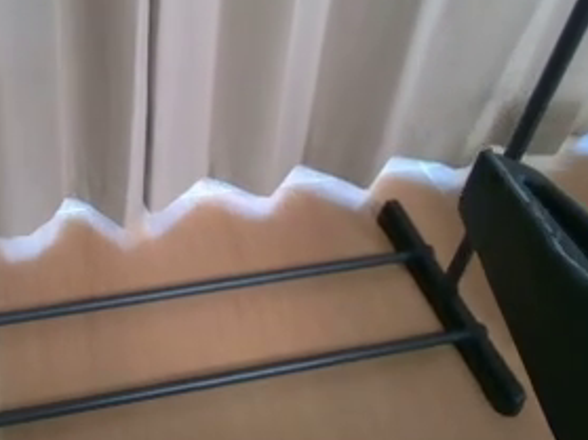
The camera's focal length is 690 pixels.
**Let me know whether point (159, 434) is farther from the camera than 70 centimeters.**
yes

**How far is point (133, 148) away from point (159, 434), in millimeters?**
413

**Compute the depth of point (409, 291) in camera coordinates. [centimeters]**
117.7

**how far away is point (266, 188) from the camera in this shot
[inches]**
47.8

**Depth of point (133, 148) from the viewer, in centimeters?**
101.2

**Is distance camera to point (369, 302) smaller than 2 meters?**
yes

